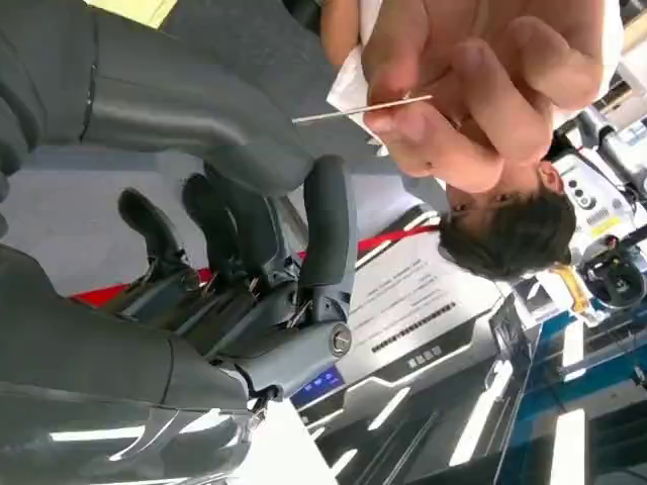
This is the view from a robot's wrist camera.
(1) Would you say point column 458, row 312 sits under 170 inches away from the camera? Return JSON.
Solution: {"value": false}
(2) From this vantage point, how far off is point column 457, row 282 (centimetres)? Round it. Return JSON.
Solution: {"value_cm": 768}
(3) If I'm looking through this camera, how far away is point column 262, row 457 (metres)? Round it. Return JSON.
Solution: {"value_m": 3.33}
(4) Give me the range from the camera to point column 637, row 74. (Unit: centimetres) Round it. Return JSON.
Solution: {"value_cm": 248}
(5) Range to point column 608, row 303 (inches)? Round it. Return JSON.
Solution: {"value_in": 75}
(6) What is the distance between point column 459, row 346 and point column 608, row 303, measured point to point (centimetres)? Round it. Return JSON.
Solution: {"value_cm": 627}
